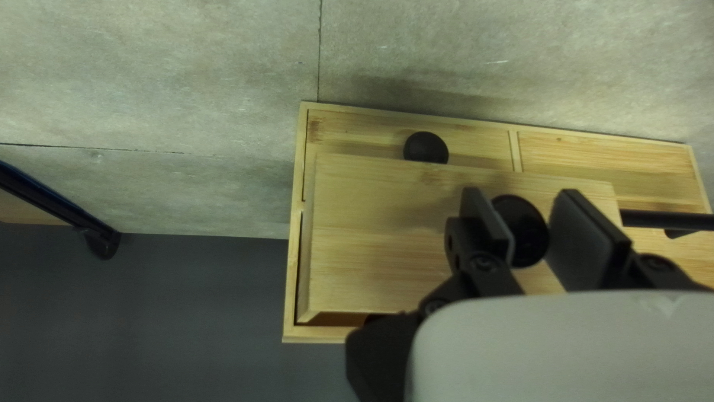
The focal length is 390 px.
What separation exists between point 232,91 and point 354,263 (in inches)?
6.93

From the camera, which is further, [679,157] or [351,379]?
[679,157]

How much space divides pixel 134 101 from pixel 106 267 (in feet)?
1.520

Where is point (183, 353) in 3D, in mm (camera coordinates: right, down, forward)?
(-272, 237, 626)

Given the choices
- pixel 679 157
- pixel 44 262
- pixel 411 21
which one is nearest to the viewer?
pixel 411 21

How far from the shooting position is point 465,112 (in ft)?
0.999

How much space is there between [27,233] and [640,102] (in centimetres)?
82.7

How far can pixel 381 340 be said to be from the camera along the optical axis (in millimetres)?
99

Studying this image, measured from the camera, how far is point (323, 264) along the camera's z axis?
0.169 metres

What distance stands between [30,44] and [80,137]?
12.2cm

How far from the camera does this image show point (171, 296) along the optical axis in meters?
0.646

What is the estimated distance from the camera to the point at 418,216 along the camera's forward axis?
0.184m

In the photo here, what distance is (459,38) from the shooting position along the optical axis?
0.232 meters

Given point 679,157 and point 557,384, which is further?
point 679,157

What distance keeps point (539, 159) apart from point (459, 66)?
0.349ft

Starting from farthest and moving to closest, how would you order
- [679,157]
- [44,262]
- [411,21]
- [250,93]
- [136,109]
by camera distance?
[44,262] > [679,157] > [136,109] > [250,93] > [411,21]

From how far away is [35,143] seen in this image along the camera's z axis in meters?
0.357

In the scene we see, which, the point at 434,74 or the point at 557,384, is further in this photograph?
the point at 434,74

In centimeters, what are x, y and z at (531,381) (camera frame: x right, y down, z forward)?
(2.8, 2.9, 6.4)

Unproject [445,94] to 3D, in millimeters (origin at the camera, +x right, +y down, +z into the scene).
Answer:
(63, -77, 283)

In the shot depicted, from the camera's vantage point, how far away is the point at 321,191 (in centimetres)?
18.1

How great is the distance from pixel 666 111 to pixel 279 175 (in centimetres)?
33.9

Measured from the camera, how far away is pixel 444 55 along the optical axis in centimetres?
24.5
